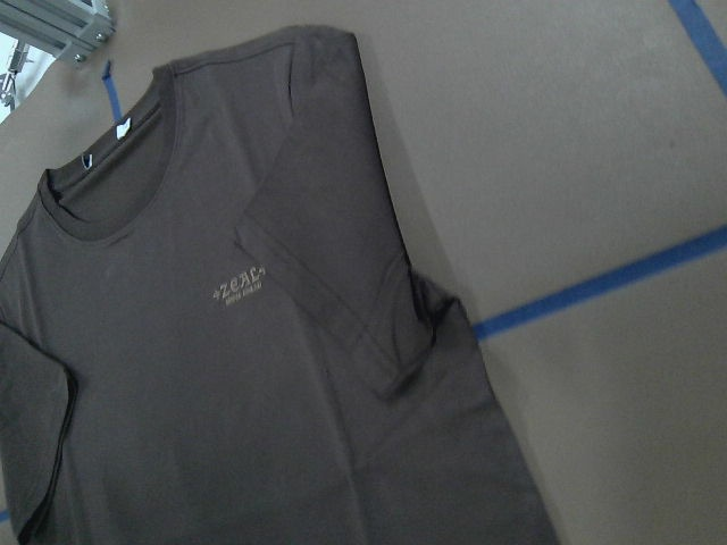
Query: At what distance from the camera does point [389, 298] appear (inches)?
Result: 13 inches
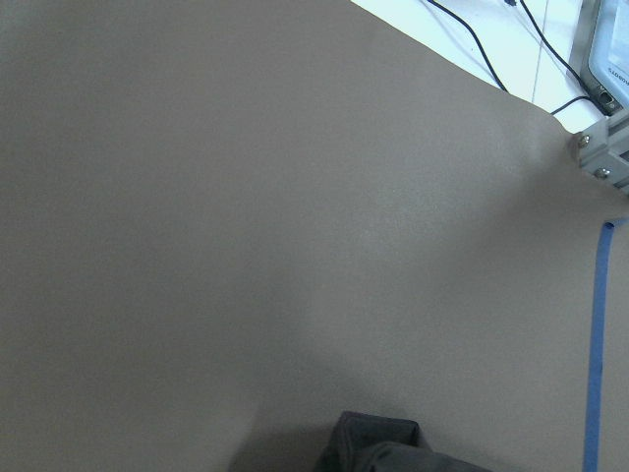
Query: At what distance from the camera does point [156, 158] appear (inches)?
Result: 9 inches
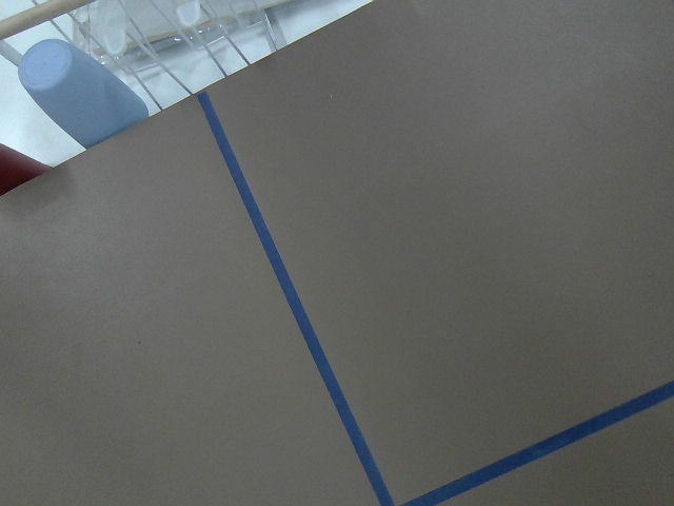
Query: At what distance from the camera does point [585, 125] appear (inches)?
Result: 16 inches
